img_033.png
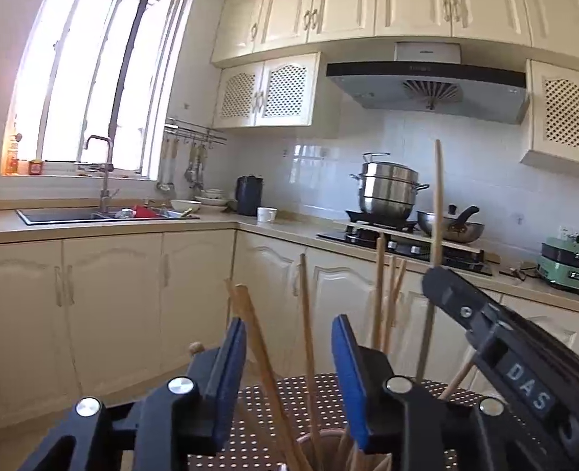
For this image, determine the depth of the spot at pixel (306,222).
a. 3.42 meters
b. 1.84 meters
b
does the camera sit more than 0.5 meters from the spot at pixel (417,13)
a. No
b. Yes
b
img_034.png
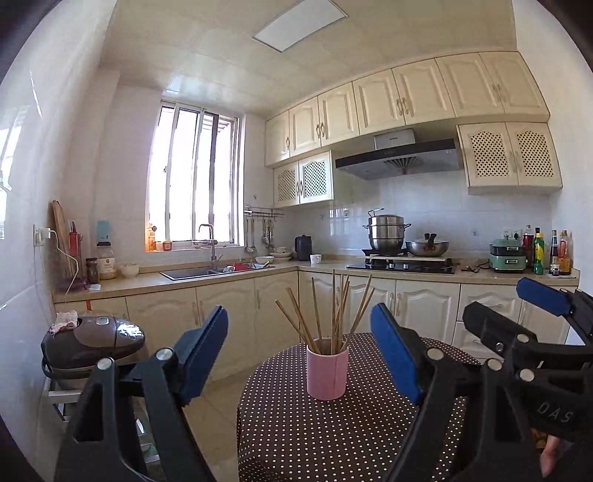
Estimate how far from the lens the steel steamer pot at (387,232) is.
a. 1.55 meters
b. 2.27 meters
a
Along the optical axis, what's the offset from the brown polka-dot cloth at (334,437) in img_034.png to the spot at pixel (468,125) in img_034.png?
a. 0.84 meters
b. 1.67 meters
a
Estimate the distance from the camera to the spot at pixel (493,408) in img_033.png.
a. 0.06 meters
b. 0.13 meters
a
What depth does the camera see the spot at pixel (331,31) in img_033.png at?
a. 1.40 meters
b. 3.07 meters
a
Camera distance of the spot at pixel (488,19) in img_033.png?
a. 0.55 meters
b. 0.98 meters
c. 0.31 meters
b
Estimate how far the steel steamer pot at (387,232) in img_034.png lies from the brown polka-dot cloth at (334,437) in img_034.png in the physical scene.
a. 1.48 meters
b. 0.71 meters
a
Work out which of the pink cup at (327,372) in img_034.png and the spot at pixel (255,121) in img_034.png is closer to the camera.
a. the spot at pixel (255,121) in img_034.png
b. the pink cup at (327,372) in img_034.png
b
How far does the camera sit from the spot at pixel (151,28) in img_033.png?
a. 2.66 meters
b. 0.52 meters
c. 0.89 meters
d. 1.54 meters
d
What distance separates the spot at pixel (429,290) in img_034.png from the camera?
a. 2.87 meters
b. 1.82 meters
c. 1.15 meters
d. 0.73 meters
c
